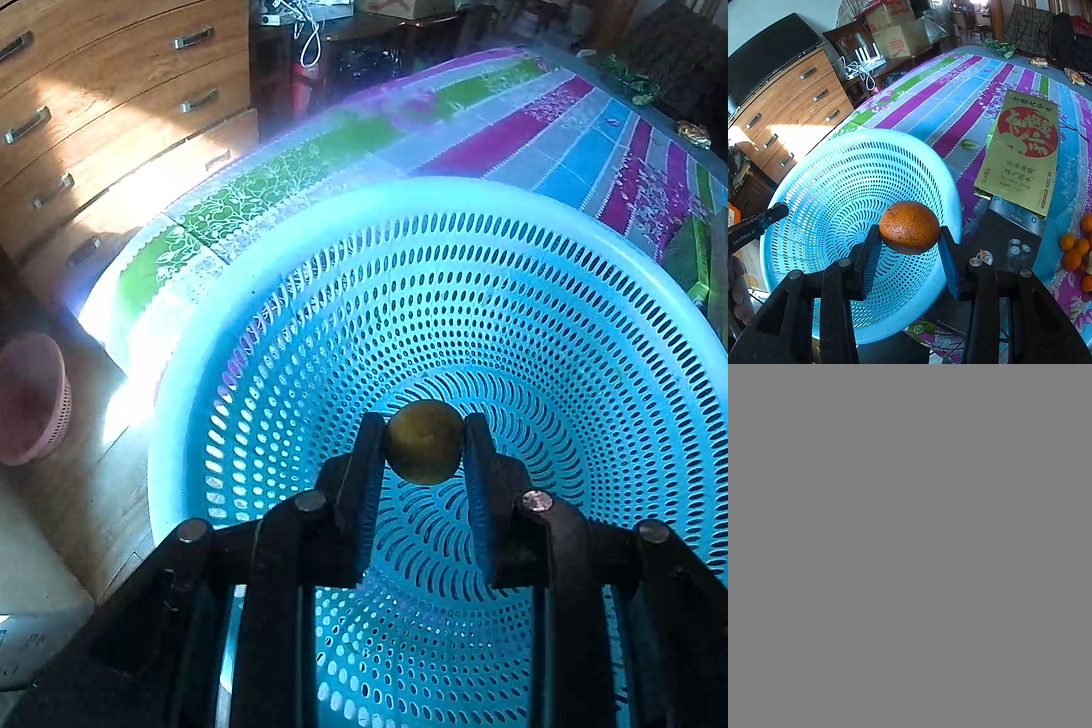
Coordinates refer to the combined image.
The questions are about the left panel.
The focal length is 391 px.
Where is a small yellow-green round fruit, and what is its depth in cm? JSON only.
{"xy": [424, 449], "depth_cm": 11.2}
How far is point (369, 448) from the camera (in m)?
0.10
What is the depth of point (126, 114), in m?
0.58
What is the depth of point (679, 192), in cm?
61.4
